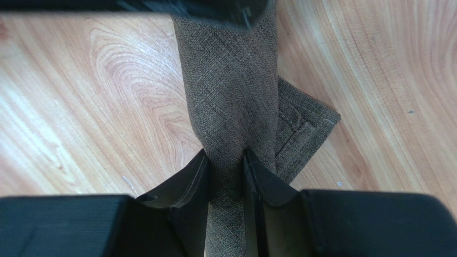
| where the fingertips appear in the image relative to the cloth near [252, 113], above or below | below |
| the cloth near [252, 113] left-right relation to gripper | right |
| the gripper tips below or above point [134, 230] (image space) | above |
